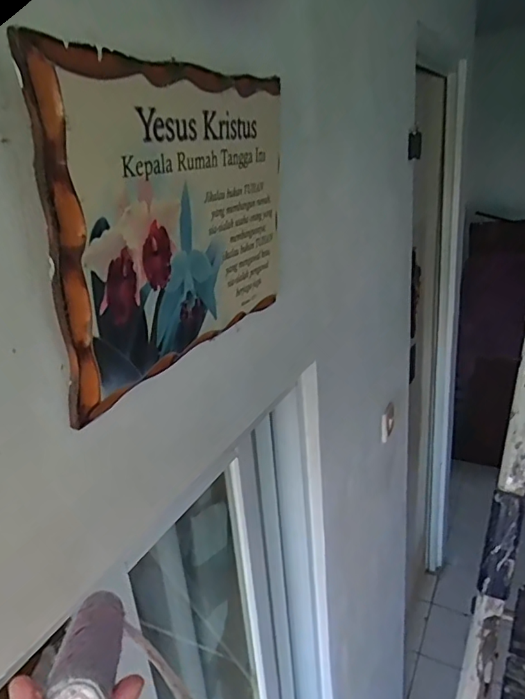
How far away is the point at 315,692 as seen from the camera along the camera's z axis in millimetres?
1116

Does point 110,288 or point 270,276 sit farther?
point 270,276

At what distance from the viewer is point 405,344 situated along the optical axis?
4.842 ft

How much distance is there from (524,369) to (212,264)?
0.303 m

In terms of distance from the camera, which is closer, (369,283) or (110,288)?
(110,288)

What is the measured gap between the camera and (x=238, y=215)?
1.645ft

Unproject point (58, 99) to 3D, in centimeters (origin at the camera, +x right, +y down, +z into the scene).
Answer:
(-11.6, -14.2, 29.3)

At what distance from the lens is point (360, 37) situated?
832mm

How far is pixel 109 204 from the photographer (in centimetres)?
34.4

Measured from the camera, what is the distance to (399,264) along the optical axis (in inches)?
52.78

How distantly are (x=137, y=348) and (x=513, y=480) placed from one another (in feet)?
1.178

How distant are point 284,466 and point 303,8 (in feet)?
2.292

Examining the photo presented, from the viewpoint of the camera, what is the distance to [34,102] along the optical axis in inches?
11.38

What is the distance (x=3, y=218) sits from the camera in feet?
1.019

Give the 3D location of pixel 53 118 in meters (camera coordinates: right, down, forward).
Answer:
(-0.120, -0.132, 0.295)

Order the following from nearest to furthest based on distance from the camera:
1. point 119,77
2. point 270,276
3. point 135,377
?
point 119,77 < point 135,377 < point 270,276

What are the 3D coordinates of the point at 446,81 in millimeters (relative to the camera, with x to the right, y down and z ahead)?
(681, -991, 1909)

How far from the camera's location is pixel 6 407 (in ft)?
1.057

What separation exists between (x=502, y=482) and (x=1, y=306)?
447mm

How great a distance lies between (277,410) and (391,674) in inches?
70.93

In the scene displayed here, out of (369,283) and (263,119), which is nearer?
(263,119)

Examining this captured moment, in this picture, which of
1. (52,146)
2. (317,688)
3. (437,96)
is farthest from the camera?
(437,96)

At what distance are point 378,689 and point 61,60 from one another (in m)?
2.403
